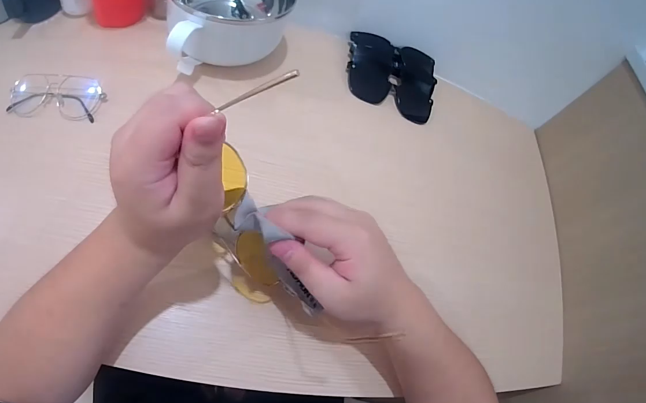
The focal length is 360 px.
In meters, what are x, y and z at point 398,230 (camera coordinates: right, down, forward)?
(0.104, 0.037, 0.485)

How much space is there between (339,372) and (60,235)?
0.319 meters

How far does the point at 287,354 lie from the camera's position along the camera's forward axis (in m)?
0.321

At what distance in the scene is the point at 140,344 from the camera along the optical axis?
0.273 m

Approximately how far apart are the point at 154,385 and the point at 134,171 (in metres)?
0.394

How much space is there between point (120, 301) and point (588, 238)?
796 mm

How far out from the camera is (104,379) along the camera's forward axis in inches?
15.96

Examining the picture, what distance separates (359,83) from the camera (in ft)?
1.619

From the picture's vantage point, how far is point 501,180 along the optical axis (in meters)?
0.563

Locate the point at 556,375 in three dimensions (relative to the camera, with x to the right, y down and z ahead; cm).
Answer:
(42.4, 27.4, 46.6)

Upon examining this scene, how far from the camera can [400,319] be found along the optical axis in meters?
0.271

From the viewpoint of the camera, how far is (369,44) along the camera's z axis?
20.20 inches

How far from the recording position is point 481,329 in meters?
0.482

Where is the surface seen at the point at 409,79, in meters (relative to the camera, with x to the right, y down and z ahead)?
(0.140, -0.190, 0.523)

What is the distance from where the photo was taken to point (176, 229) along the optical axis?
0.615 ft
